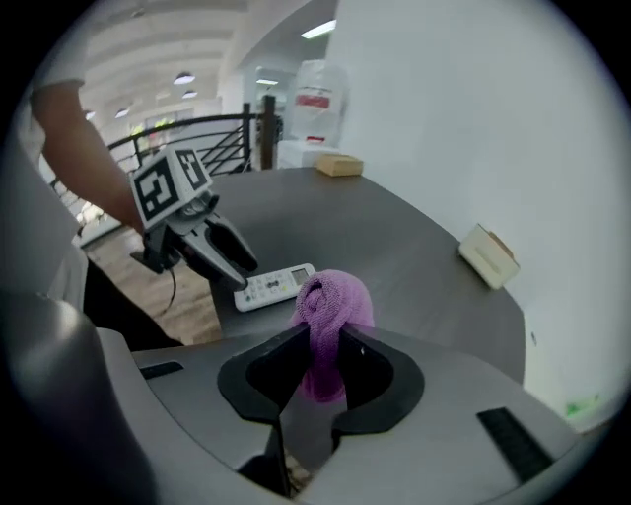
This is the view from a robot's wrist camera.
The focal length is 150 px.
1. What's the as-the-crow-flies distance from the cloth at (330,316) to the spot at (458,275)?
48.3 cm.
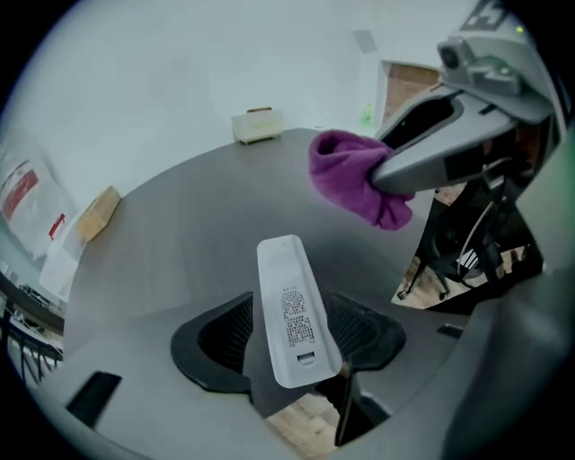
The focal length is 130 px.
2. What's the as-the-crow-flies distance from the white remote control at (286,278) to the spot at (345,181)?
9.1 cm.
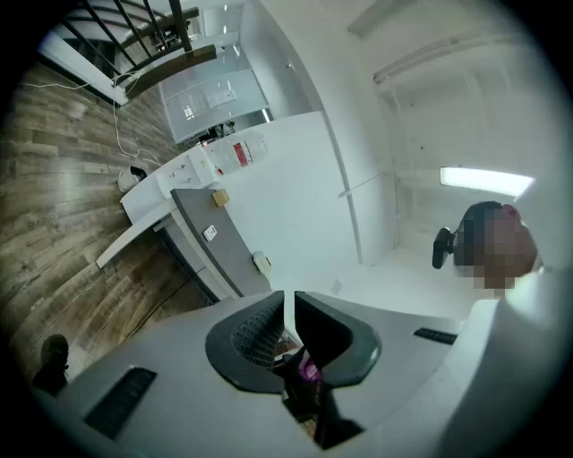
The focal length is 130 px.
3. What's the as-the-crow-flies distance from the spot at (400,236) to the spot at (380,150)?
173.5 cm.
